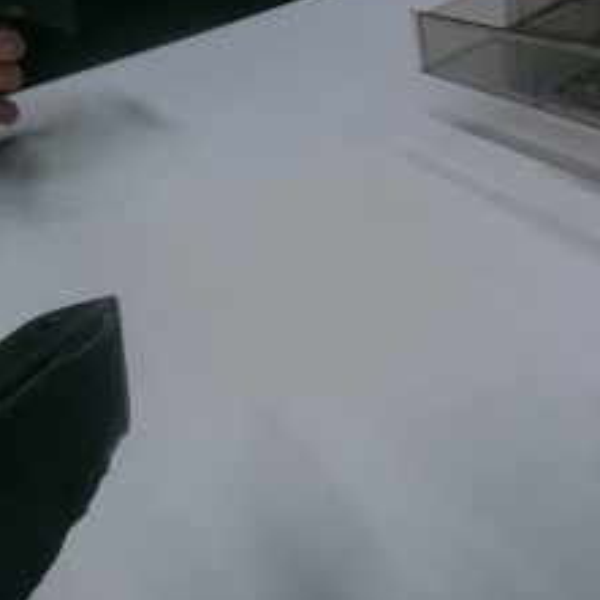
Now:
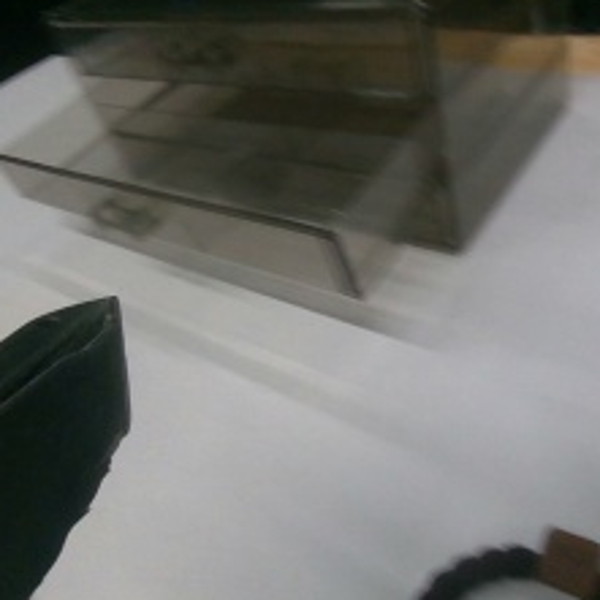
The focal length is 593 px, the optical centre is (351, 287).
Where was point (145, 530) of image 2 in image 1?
out of view
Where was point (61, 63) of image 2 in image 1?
out of view
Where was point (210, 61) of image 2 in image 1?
out of view
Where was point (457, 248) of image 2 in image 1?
out of view
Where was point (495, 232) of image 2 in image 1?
out of view
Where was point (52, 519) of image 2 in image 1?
on the gripper
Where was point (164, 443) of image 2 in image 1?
out of view
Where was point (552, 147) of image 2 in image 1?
out of view
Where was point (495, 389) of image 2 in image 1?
out of view
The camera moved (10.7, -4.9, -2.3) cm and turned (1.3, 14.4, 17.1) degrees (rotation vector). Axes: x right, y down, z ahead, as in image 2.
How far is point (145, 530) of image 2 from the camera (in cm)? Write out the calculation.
In image 1: out of view, so can't triangulate
Depth ≈ 19.1 cm
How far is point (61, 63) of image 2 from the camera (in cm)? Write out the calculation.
In image 1: out of view, so can't triangulate
Depth ≈ 62.8 cm
